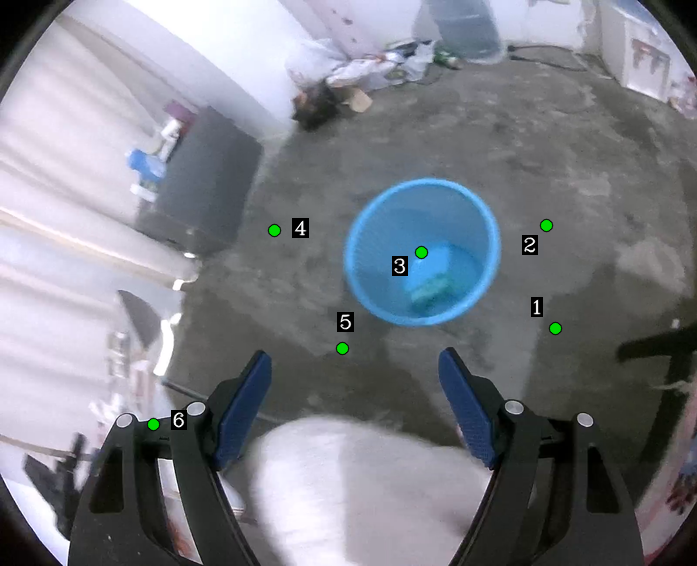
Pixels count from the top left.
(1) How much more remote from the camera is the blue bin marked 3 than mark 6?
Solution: roughly 48.8 centimeters
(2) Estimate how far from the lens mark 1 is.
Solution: roughly 41.8 centimeters
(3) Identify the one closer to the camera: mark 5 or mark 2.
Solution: mark 2
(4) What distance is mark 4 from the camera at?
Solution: roughly 88.4 centimeters
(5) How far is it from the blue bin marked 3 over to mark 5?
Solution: roughly 29.1 centimeters
